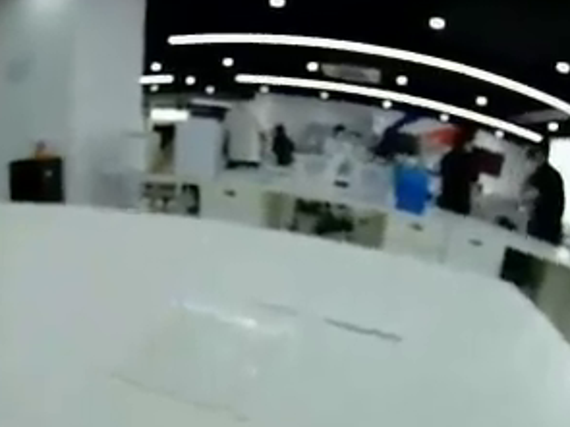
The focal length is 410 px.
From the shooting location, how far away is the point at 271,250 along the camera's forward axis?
1003 millimetres

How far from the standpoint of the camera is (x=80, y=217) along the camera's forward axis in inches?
44.21

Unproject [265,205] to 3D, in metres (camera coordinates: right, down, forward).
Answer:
(-0.118, -0.047, 2.569)

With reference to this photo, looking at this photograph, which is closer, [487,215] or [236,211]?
[236,211]

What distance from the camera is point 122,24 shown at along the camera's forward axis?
2.605 meters

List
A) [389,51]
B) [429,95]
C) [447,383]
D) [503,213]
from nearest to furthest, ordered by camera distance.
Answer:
1. [447,383]
2. [503,213]
3. [389,51]
4. [429,95]

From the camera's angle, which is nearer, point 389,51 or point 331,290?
point 331,290

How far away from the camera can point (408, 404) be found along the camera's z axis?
0.424m

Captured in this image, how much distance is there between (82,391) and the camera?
337 millimetres

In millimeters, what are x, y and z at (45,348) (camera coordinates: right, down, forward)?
(-276, 153, 398)

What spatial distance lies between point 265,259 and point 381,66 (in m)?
4.969

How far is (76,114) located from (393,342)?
229.8 cm

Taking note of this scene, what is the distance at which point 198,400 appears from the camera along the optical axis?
0.365 meters

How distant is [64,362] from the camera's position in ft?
1.245

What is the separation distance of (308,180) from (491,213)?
2.329 metres

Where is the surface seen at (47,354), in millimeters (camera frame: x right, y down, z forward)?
(-265, 155, 385)

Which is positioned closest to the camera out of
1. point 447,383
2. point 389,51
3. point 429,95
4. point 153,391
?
point 153,391

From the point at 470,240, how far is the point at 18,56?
3014mm

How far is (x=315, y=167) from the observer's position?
2.541m

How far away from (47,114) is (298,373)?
2.403 metres

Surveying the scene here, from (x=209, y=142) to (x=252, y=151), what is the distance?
1.407 metres

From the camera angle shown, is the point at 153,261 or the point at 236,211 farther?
the point at 236,211

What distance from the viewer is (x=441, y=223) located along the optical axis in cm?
246.4
